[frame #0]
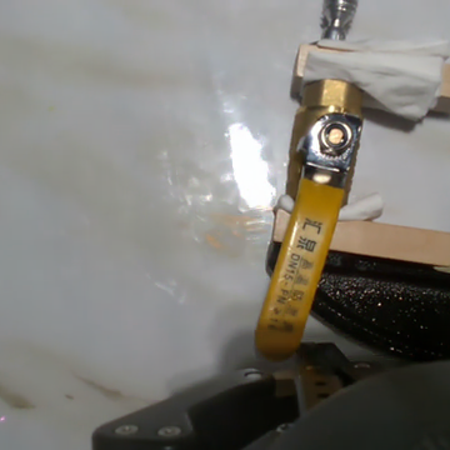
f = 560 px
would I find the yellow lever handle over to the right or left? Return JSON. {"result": "right"}
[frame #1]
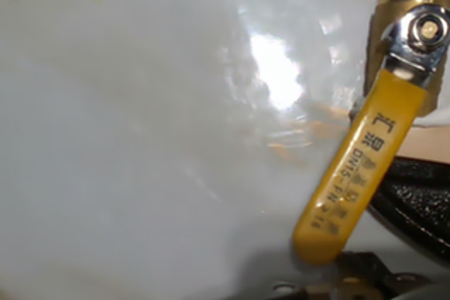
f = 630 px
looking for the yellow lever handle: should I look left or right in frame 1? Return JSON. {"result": "right"}
